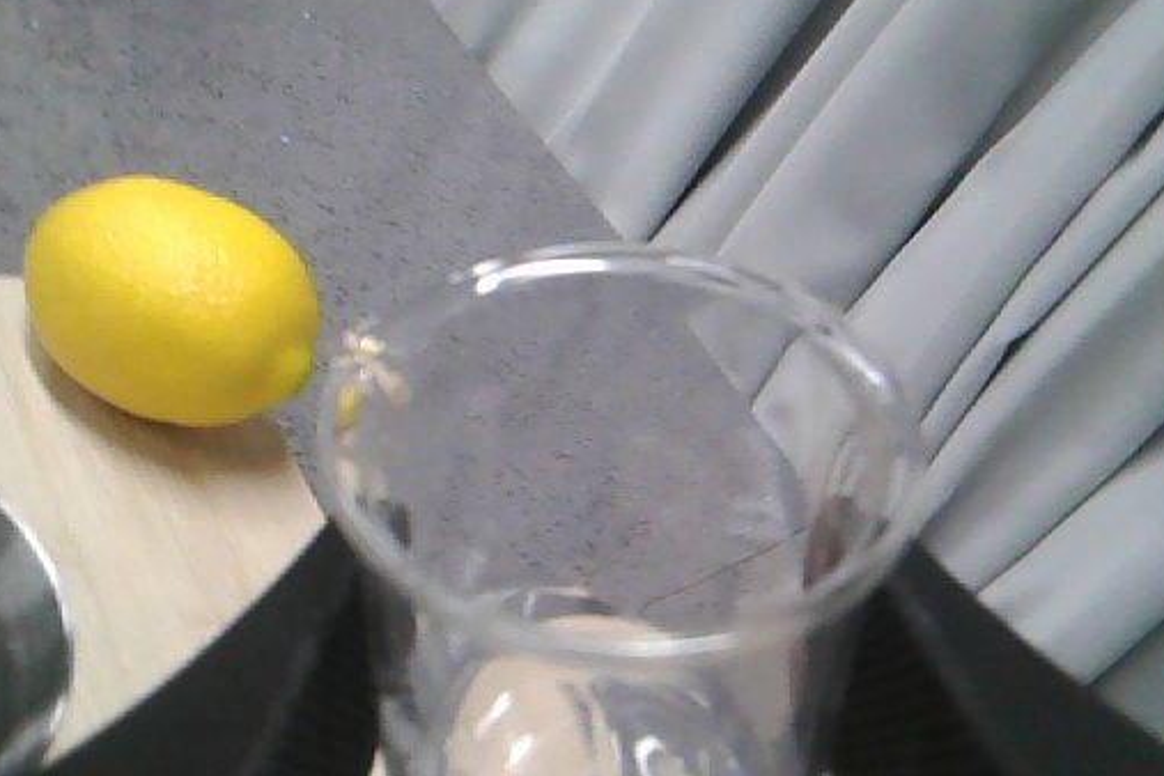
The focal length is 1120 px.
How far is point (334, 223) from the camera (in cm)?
51.1
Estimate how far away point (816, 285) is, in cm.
61.2
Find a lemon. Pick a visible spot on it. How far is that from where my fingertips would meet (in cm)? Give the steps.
Where the fingertips would meet: pixel (625, 581), depth ≈ 11.7 cm
Lemon: pixel (168, 295), depth ≈ 29.8 cm
Ahead = object depth - fingertip depth = 29.8 - 11.7 = 18.1 cm
Right of the fingertips ≈ -11.9 cm
Down from the fingertips ≈ -2.7 cm
Distance = √(ahead² + right² + down²) = √(18.1² + (-11.9)² + (-2.7)²) = 21.8 cm
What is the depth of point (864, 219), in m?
0.60
